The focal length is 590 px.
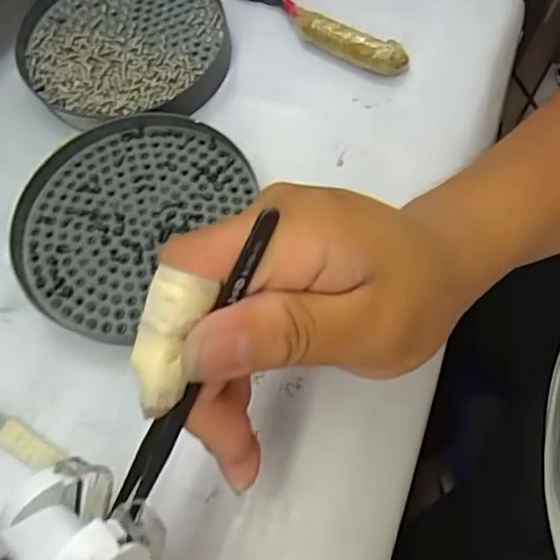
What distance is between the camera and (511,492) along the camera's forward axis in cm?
49.7

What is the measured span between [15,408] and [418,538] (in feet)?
1.112

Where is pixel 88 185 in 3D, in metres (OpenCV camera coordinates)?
(-0.094, -0.051, 0.312)

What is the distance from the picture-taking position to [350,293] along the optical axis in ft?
0.601

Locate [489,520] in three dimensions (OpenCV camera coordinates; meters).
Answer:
(0.173, 0.189, 0.496)

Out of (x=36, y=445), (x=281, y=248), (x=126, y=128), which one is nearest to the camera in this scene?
(x=281, y=248)

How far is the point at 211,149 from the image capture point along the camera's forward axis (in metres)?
0.312

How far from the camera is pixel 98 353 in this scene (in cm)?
29.6

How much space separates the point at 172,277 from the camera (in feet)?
0.565

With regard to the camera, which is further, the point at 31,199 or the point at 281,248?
the point at 31,199

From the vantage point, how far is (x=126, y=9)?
0.345m

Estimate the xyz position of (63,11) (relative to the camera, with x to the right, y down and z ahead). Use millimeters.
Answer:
(-127, -161, 349)

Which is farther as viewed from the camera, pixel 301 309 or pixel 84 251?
pixel 84 251

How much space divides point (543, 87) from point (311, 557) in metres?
1.133

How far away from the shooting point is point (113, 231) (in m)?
0.303

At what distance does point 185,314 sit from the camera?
0.567ft

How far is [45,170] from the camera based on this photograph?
316mm

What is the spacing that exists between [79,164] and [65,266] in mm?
55

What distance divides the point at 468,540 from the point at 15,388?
14.49 inches

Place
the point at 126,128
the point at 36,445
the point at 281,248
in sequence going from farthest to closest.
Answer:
the point at 126,128, the point at 36,445, the point at 281,248

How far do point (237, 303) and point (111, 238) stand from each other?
0.476 ft

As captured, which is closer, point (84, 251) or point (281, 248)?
point (281, 248)
